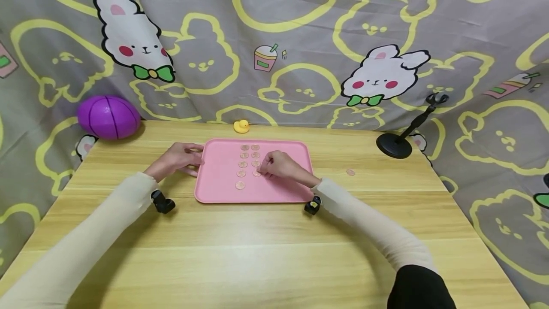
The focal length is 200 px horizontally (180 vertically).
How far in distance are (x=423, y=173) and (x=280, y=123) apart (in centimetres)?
48.0

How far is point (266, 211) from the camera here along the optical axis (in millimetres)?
482

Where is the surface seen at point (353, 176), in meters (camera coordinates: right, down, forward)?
(0.229, 0.069, 0.574)

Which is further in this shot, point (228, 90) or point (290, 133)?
point (290, 133)

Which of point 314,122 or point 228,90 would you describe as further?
point 314,122

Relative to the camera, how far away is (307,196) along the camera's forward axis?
20.22 inches

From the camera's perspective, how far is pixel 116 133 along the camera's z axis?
19.96 inches

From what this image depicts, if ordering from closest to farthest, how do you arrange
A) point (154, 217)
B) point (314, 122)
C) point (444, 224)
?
point (154, 217) < point (444, 224) < point (314, 122)

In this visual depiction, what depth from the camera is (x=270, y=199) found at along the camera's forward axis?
1.634 ft

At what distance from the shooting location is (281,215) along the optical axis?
1.567 ft

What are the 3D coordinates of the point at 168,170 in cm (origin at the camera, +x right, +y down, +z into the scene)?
(-22.3, 3.6, 42.0)

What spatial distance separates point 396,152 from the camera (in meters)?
0.64

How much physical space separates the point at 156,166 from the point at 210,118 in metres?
0.28

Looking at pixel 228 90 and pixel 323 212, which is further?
pixel 228 90

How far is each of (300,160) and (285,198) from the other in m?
0.14

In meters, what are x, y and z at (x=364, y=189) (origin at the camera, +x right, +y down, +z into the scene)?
(0.250, 0.105, 0.554)

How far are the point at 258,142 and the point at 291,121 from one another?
145mm

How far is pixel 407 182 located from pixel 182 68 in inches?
27.26

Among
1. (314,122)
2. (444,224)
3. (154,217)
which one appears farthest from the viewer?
(314,122)

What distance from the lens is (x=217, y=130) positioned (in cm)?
62.8

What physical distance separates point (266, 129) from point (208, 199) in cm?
31.5

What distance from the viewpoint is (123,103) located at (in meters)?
0.51

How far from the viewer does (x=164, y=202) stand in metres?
0.40
